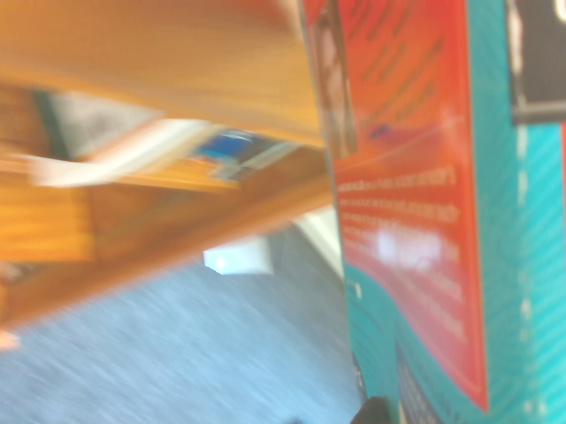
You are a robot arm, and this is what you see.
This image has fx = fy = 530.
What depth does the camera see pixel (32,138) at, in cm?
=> 45.6 centimeters
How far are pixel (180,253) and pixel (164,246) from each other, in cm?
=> 3.5 centimeters
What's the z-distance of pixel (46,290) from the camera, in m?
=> 0.911 meters
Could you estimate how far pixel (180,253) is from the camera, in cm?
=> 72.1 centimeters
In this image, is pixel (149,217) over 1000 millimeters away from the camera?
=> no
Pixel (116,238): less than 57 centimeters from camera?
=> no
